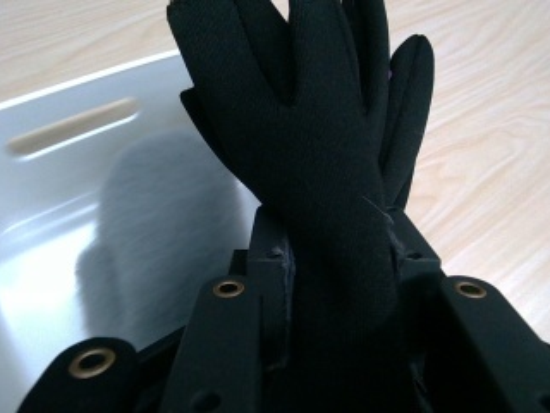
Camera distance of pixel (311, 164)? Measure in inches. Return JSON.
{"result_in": 3.3}
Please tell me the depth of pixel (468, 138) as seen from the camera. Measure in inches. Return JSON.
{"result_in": 13.8}
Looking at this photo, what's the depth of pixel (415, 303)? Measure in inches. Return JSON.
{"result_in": 3.1}
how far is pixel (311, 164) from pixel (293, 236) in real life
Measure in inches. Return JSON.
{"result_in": 0.7}
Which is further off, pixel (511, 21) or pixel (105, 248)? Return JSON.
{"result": "pixel (511, 21)"}
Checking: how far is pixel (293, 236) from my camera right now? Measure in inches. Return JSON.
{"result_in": 3.5}
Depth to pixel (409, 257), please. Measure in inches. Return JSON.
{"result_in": 3.1}
